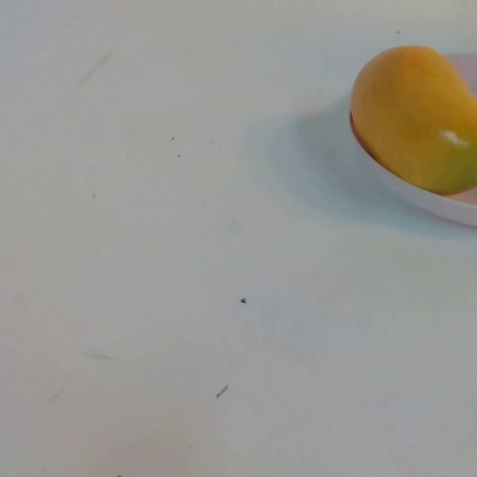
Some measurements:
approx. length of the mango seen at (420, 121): 0.09m.
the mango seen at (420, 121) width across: 0.06m.
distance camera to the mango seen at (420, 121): 0.30m.
